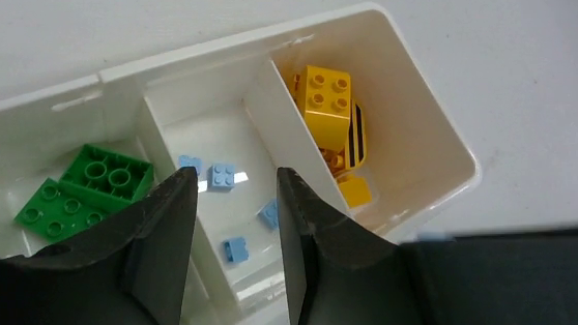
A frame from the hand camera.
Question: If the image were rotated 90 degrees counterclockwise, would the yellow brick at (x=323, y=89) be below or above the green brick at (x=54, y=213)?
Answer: Above

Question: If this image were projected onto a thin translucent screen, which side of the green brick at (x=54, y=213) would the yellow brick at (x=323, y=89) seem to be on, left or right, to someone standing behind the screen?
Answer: Left

